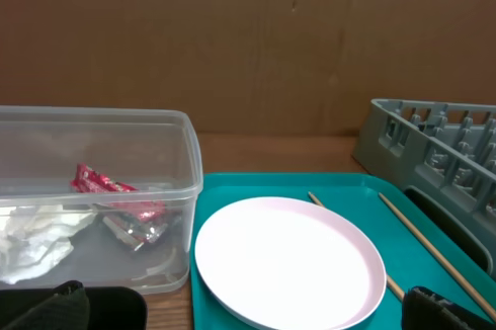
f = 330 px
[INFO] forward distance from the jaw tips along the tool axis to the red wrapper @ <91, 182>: 252mm
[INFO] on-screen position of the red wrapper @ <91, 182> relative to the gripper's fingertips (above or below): above
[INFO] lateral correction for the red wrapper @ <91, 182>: left
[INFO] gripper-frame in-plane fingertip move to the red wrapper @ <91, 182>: 171mm to the left, 85mm down
